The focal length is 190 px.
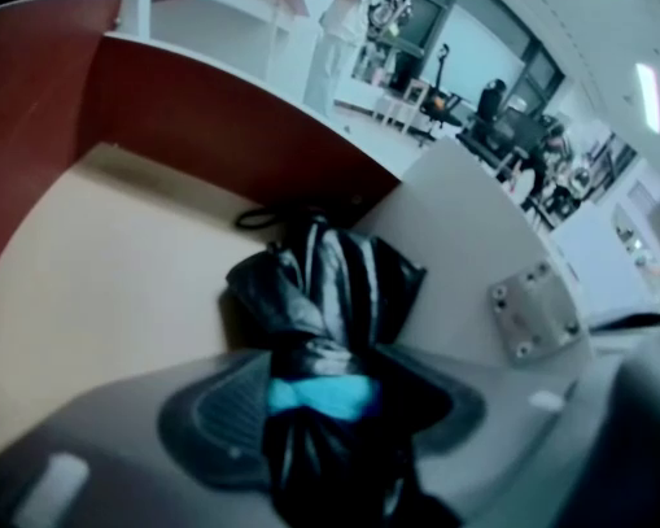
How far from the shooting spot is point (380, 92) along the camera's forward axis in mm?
1919

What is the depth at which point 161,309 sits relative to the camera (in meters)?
0.093

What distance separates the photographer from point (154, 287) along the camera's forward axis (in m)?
0.095

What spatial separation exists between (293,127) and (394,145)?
2.034 metres

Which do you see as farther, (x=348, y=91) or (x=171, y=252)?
(x=348, y=91)

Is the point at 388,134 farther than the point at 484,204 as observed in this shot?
Yes

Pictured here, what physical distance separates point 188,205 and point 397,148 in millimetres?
2063

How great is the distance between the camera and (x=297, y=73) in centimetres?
92.9

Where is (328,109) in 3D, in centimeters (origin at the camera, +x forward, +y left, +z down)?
(128.0, 0.0, -120.9)

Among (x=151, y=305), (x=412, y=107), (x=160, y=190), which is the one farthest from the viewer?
(x=412, y=107)

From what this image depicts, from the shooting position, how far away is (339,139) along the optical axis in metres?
0.129

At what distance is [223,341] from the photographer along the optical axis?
106 millimetres

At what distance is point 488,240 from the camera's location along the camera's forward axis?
0.290 ft

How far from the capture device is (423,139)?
6.645ft

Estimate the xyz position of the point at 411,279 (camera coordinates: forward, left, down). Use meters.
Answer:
(0.116, -0.050, 0.010)

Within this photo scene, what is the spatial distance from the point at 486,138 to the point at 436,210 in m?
2.309

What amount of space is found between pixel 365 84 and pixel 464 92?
163.1cm

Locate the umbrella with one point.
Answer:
[320, 295]
